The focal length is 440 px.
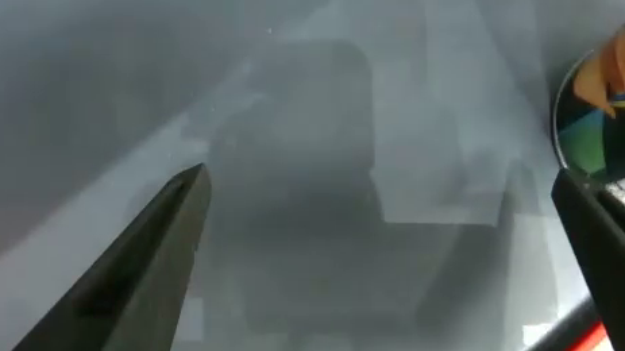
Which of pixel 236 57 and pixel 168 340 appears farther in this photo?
pixel 236 57

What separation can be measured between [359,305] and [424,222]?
3.2cm

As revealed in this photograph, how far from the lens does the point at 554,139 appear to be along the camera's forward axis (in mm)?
136

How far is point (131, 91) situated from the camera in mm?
158

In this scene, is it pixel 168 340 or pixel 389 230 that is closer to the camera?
pixel 168 340

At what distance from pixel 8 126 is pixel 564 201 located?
7.14 inches

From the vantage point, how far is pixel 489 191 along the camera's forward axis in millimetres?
131

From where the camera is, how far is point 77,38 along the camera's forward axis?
0.17m

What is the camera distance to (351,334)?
0.415 feet

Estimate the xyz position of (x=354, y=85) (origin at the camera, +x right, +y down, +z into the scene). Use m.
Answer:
(0.014, -0.029, 0.146)

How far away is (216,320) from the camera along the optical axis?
134 mm

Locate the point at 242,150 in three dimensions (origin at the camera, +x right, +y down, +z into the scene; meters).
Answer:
(-0.022, -0.008, 0.147)

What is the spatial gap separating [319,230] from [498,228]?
5.5cm

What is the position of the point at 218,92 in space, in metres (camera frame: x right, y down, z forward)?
(-0.031, -0.028, 0.153)

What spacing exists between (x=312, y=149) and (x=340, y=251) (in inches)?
1.35

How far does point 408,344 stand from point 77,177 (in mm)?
120

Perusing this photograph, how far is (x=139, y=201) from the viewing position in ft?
0.48

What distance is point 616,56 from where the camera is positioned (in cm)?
11.1

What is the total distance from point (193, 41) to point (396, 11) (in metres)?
0.07

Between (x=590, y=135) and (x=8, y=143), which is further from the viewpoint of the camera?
(x=8, y=143)

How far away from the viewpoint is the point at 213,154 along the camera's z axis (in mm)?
148
